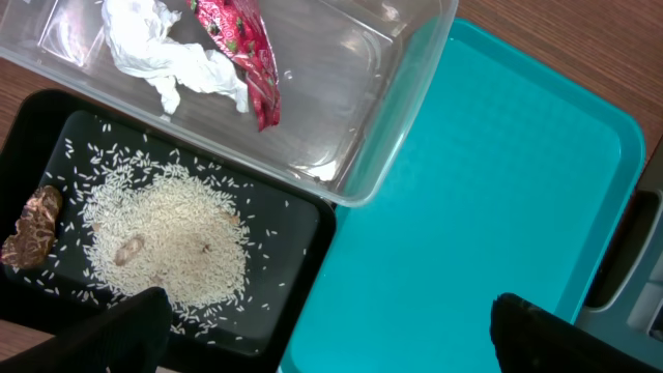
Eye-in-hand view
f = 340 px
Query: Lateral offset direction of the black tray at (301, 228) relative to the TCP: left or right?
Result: left
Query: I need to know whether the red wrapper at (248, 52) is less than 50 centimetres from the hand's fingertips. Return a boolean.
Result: true
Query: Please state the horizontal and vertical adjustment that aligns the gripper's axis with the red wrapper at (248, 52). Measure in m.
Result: left: 0.072 metres / up: 0.050 metres
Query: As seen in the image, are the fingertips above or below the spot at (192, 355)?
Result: above
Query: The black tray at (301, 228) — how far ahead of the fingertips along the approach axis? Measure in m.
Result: 0.214 metres
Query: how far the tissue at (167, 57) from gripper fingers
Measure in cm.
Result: 26.3 centimetres
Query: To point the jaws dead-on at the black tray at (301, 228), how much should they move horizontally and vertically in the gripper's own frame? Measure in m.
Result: left: 0.031 metres / down: 0.113 metres
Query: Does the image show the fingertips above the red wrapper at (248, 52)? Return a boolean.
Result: false
